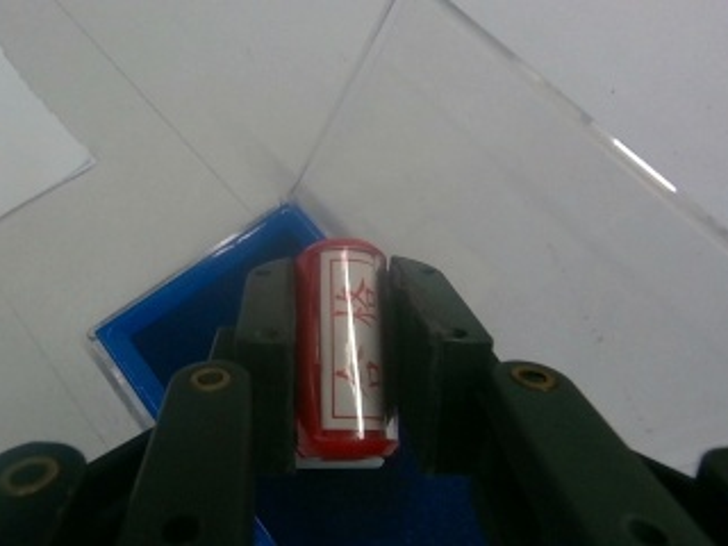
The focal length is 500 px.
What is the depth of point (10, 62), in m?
0.221
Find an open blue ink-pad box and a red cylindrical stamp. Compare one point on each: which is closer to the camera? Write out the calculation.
Open blue ink-pad box: at (160, 342), depth: about 15.9 cm
Red cylindrical stamp: at (351, 331), depth: about 9.1 cm
Compare the depths: 9.1 < 15.9
Closer: red cylindrical stamp
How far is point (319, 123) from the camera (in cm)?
21.8
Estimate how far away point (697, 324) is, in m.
0.193
